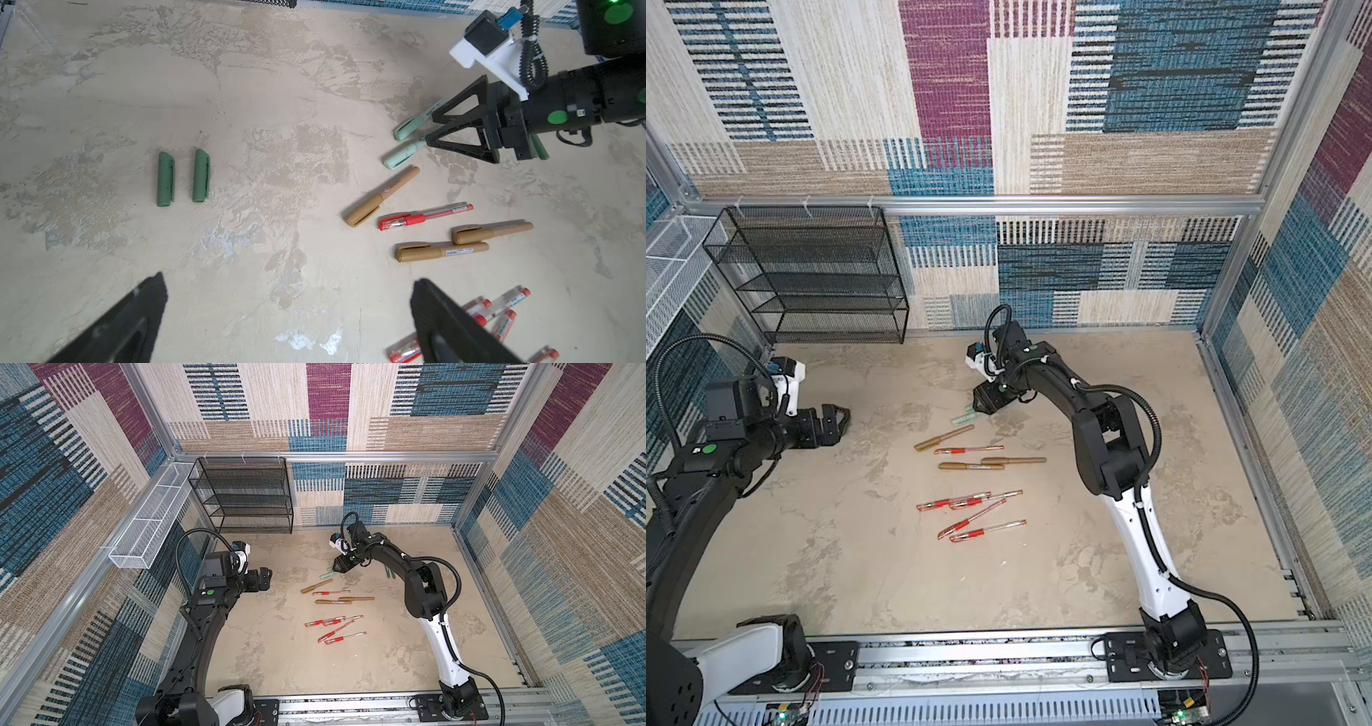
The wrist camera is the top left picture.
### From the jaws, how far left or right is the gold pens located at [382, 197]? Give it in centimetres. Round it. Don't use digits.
Twelve centimetres to the right

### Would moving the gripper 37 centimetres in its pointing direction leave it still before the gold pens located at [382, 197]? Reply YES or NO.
NO

